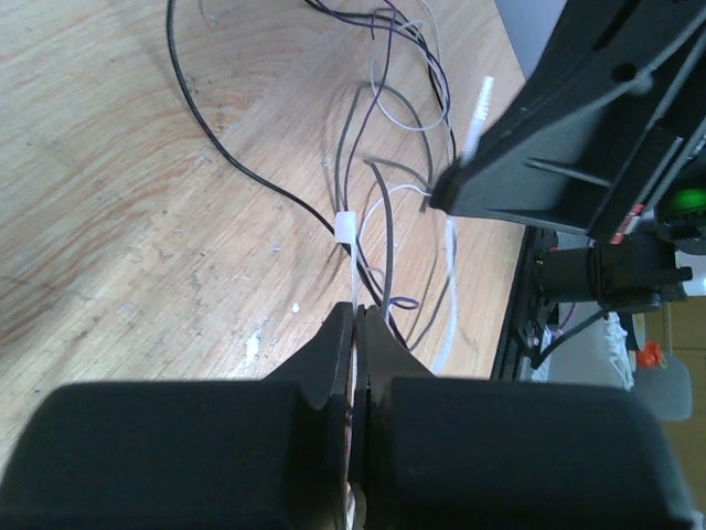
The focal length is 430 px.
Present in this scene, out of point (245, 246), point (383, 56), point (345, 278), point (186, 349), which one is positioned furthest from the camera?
point (383, 56)

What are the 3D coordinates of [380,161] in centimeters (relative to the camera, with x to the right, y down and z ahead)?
(1.9, -7.7, 31.7)

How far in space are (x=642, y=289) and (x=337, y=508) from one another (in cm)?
44.7

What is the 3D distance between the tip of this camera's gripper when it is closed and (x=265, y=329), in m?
0.09

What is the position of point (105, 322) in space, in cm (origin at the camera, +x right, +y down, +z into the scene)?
(-9.8, 2.2, 16.9)

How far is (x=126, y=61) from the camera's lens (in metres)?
0.18

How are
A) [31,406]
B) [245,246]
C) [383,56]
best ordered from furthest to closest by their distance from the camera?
[383,56] > [245,246] > [31,406]

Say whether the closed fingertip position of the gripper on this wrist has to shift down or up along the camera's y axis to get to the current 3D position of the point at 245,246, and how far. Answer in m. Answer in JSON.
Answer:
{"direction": "up", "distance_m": 0.028}

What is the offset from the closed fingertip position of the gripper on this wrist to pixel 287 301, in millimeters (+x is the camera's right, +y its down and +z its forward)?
(-30, 2, 89)

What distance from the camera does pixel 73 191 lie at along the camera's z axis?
0.541 ft

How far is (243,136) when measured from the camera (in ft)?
0.74

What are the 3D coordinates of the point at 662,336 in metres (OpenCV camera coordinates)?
(2.467, 0.557, 3.416)

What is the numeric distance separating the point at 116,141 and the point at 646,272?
453mm

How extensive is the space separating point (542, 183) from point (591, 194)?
0.03m

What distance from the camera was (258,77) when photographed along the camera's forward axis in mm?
238

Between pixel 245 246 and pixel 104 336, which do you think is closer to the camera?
pixel 104 336

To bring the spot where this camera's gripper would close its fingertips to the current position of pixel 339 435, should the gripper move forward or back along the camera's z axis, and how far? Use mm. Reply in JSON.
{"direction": "back", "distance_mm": 99}

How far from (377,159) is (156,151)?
16.5 cm

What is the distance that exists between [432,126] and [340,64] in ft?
0.39

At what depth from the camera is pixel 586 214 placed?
0.615 feet

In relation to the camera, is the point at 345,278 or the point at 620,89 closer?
the point at 620,89

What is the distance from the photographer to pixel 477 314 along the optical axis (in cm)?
41.0

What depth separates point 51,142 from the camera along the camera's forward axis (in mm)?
161

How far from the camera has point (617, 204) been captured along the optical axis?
0.18 m

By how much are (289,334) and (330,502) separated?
172mm

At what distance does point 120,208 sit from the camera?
177 mm

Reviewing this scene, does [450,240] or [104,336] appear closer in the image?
[104,336]
